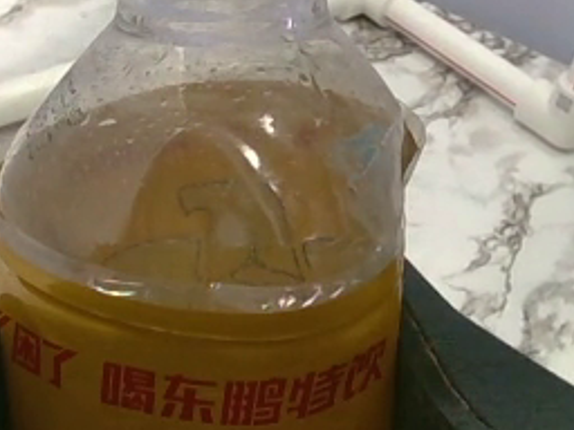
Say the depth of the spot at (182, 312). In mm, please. That's 88 mm.
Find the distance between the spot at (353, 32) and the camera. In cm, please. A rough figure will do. Depth: 66 cm.
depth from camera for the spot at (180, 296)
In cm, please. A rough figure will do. 9 cm from the camera.
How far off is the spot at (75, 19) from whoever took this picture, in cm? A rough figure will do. It's roughly 62 cm from the lens.
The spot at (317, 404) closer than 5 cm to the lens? No.
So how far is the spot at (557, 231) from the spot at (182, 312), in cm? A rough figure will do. About 48 cm, straight-line.
